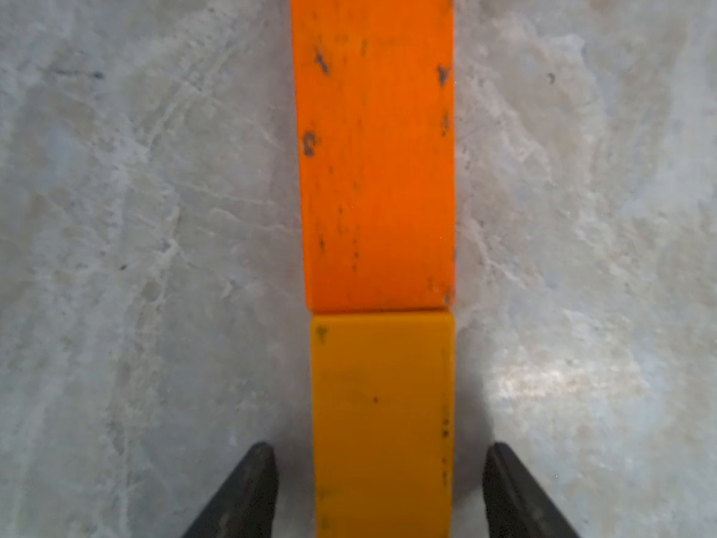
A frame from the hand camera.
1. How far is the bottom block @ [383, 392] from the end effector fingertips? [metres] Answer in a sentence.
Distance from the claw tips to the bottom block @ [383, 392] is estimated at 0.024 m.
